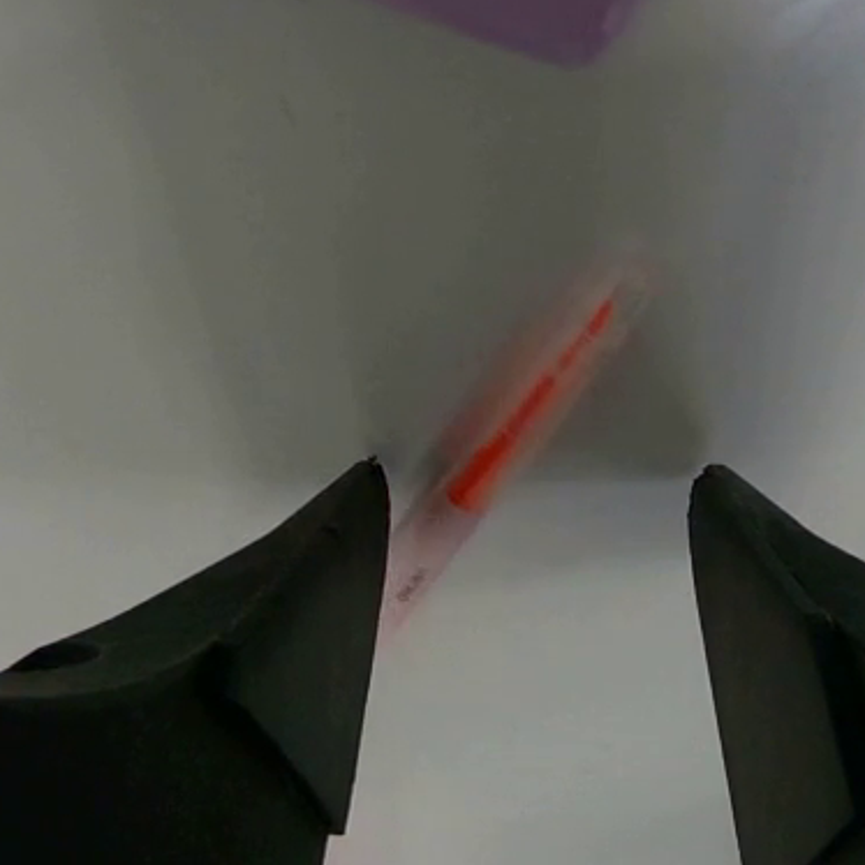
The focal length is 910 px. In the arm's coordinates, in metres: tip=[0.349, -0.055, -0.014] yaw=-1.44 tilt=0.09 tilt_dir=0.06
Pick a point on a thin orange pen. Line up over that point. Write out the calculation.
Thin orange pen: pixel (540, 385)
Where the gripper would land: (538, 464)
Gap right in the image ≈ 0.000 m
Gap up in the image ≈ 0.020 m
Image right, in the arm's axes = (cos(yaw), sin(yaw)) = (cos(-1.44), sin(-1.44)) = (0.130, -0.991)
Image up, in the arm's axes = (-sin(yaw), cos(yaw)) = (0.991, 0.130)
Move = gap right · image right + gap up · image up = 0.000 · (0.130, -0.991) + 0.020 · (0.991, 0.130) = (0.020, 0.003) m
New position = tip + move = (0.349, -0.055) + (0.020, 0.003) = (0.369, -0.052) m
Length of the move = √(0.020² + 0.003²) = 0.02022 m
Lined up already (within 0.02 m)? 0.02022 ≥ 0.02, so no
